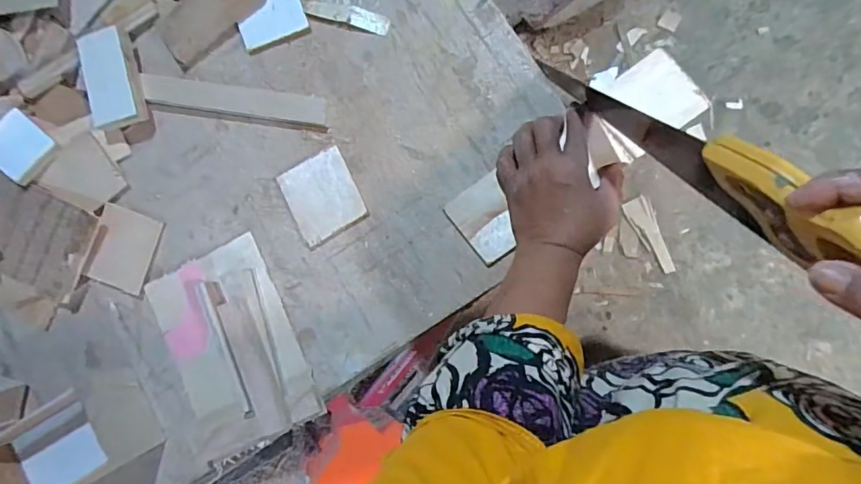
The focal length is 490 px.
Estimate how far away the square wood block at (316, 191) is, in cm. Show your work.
Opposite edges: (305, 160), (339, 231)
Physical span ≈ 8.3 cm
Span in the image = sqrt((339 - 305)^2 + (231 - 160)^2) = 79 px
Depth = focal length * physical span / span in the image = 490 * 8.3 / 79 = 51.5 cm
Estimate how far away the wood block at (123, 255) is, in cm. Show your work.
Opposite edges: (135, 211), (107, 285)
Physical span ≈ 8.8 cm
Span in the image = sqrt((135 - 107)^2 + (285 - 211)^2) = 79 px
Depth = focal length * physical span / span in the image = 490 * 8.8 / 79 = 54.6 cm
